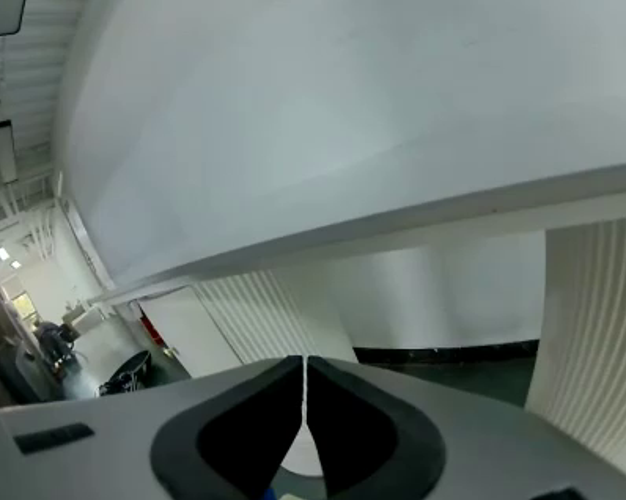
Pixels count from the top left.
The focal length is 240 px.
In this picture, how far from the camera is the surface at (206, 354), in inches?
approximately 15.6in

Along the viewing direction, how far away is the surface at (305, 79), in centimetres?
approximately 53.9cm

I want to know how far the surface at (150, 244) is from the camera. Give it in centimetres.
approximately 135.1cm

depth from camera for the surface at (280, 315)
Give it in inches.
approximately 16.3in

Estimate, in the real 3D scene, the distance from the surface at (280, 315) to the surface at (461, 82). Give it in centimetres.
approximately 61.6cm

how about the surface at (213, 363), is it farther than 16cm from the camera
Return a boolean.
true

